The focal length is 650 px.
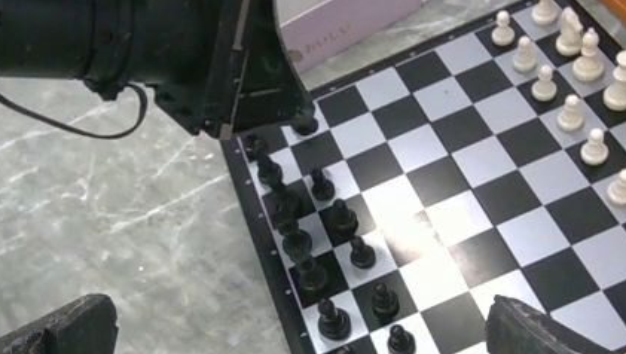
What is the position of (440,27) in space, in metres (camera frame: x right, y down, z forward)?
(0.102, -0.118, 0.525)

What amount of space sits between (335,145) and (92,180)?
0.670 ft

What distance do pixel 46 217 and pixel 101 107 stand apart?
11.3 cm

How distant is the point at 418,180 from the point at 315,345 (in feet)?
0.420

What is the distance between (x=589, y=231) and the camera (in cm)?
37.2

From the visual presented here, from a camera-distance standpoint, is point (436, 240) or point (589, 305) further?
point (436, 240)

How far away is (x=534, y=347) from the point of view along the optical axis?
0.111 meters

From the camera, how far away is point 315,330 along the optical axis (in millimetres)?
378

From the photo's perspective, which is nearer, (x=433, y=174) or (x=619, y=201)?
(x=619, y=201)

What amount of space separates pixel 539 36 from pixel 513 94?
5.8 centimetres

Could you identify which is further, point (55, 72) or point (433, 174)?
point (433, 174)

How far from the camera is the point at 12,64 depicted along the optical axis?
10.85 inches

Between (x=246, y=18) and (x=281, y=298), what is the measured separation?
170 mm

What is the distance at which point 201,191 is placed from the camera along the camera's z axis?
0.486 m

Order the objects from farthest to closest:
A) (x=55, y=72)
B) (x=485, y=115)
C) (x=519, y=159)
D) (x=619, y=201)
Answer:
(x=485, y=115) → (x=519, y=159) → (x=619, y=201) → (x=55, y=72)

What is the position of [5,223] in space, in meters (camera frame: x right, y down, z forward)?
(-0.247, 0.038, 0.519)

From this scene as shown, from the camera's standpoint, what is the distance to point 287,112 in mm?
394

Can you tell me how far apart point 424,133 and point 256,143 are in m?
0.120

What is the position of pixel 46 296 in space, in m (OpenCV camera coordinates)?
(-0.193, 0.087, 0.466)

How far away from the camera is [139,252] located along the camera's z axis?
468mm

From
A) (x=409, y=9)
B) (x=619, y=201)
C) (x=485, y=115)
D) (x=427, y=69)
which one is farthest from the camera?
(x=409, y=9)

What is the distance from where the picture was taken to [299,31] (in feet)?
1.656

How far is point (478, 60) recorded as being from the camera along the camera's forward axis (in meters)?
0.473
